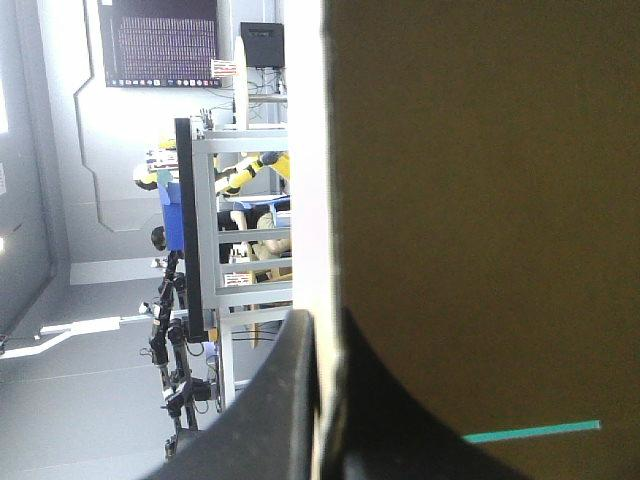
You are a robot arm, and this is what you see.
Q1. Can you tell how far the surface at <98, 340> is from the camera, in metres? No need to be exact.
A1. Somewhere near 4.51 m.

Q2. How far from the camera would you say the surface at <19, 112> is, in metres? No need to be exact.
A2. Close to 4.69 m.

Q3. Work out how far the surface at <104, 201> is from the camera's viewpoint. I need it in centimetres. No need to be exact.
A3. Maybe 529 cm.

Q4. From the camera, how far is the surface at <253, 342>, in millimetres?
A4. Close to 4154 mm.

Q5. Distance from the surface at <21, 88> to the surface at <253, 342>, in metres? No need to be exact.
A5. Roughly 3.26 m in a straight line.

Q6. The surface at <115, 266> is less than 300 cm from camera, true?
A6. No.

